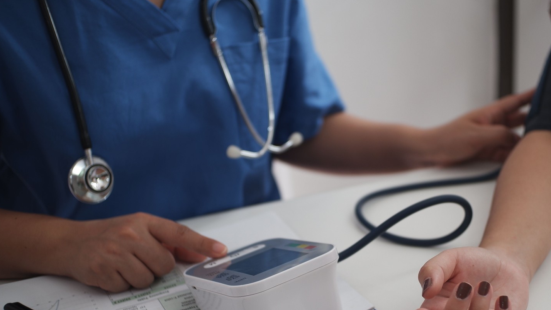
Camera distance of the stethoscope chest piece @ [90, 179]? I need it in centimetres.
79.9
The blood pressure monitor @ [269, 292] — depth? I need it in centimetres.
59.9
Measure how far the stethoscope chest piece @ [90, 179] and the blood pressure monitor @ [269, 292] are from each other. I need it in centimetres.
31.7
The spot at pixel [247, 103] — depth? I need it in centimetres.
97.4
What is the distance between the camera and the spot at pixel [208, 95]? I need it in centimetres.
93.0
What's the range from the camera to the spot at pixel [58, 205]? I need it in centimetres.
90.5
What's the z-distance of the spot at pixel [116, 67] from the camera? I need it in centimetres.
86.4
